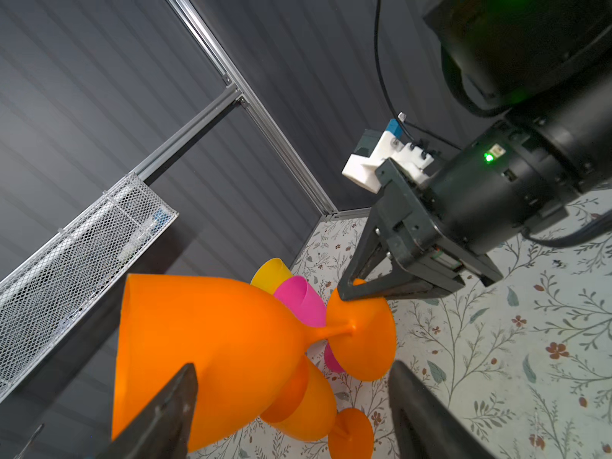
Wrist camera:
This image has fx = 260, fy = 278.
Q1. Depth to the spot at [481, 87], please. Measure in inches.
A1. From the viewpoint of this photo, the spot at [481, 87] is 5.3 in away.

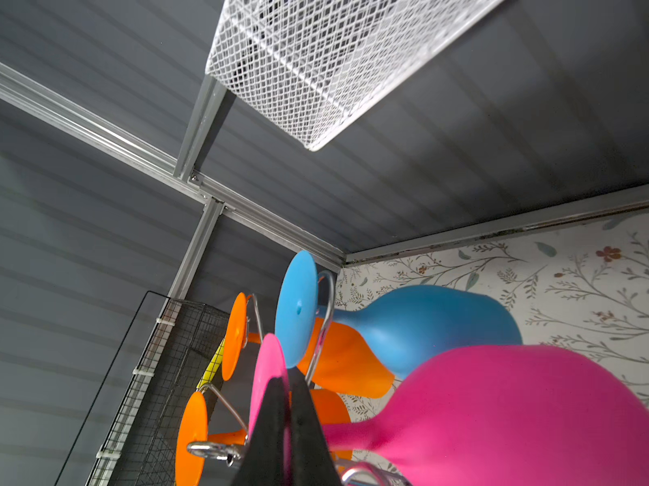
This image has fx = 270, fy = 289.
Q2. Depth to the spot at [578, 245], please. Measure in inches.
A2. From the viewpoint of this photo, the spot at [578, 245] is 15.1 in away.

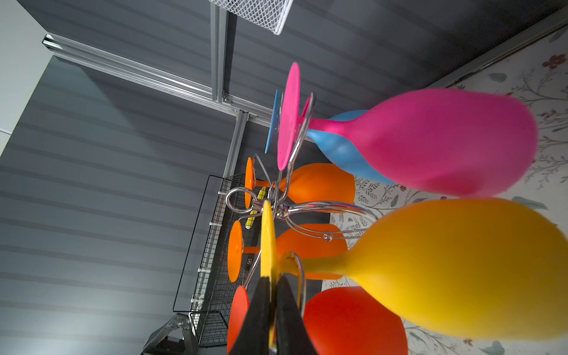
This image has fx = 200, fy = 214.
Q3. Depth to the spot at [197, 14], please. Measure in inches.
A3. From the viewpoint of this photo, the spot at [197, 14] is 16.1 in away.

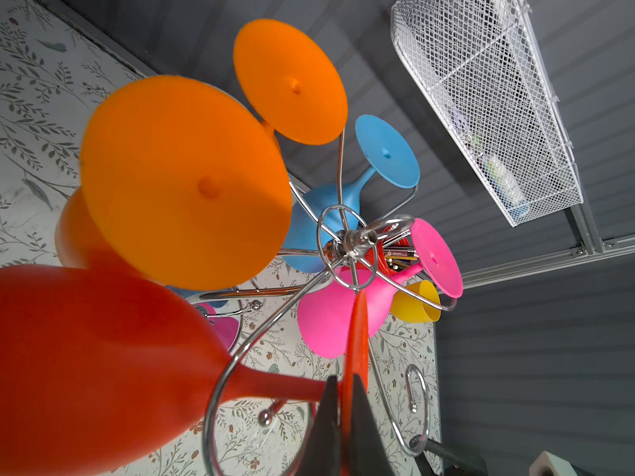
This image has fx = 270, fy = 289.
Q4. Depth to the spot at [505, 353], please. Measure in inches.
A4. From the viewpoint of this photo, the spot at [505, 353] is 28.5 in away.

